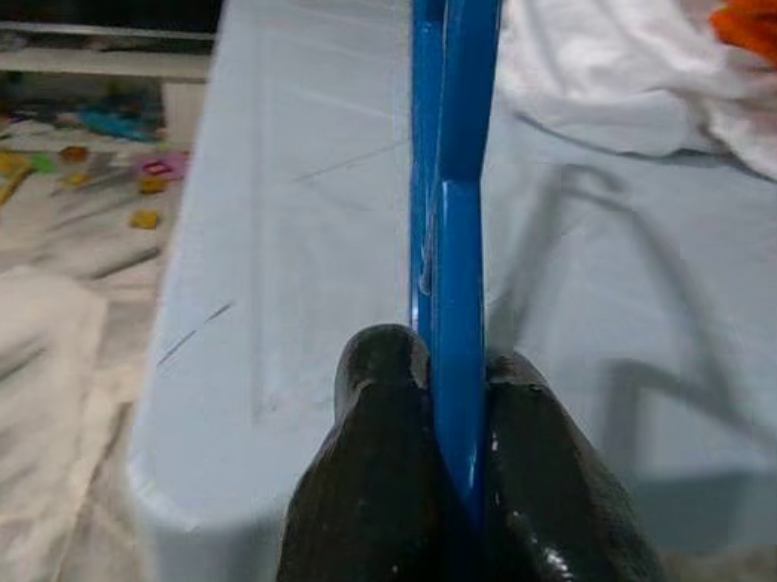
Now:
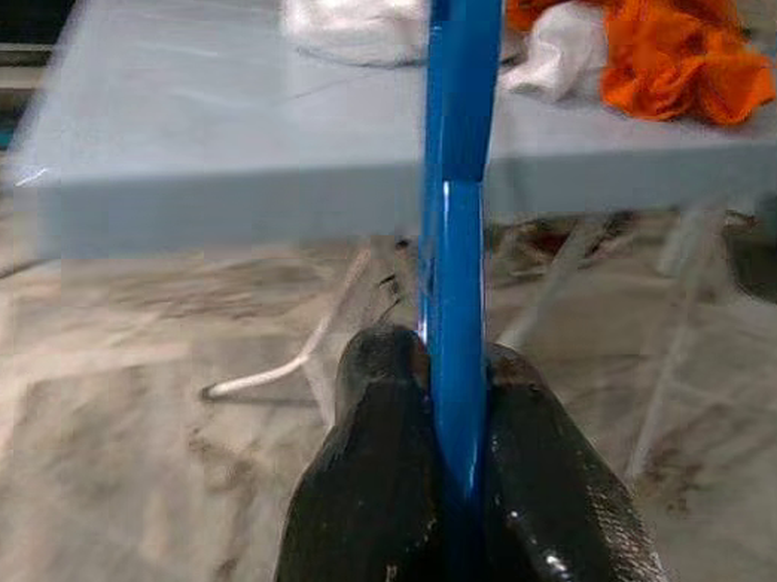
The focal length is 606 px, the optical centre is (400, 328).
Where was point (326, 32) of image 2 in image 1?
[572, 102]
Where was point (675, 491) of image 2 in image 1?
out of view
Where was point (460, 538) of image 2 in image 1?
on the gripper
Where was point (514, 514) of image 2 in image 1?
on the gripper
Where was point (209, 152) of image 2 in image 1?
hidden
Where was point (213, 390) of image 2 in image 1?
hidden
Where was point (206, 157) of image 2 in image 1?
hidden
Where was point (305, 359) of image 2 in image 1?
hidden
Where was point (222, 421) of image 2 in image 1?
hidden
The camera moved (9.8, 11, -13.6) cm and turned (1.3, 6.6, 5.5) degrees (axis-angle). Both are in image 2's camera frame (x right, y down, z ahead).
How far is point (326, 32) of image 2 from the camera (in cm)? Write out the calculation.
In image 1: (572, 102)
Lens distortion: small
With the camera's turn undone = (572, 102) rotated by (-1.3, -6.6, -5.5) degrees = (477, 111)
Parallax in x = 477 - 326 = 151 px
Pixels from centre = 477 - 400 = 77 px
Depth = (focal length · move right - pixels from centre · move ahead) / parallax = (606 · 9.8 - 77 · (-13.6)) / 151 = (5938.8 - (-1047.2)) / 151 = 6986 / 151 = 46.3 cm
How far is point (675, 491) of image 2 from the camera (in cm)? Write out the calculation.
In image 1: out of view, so can't triangulate
Depth by eye ≈ 110.3 cm
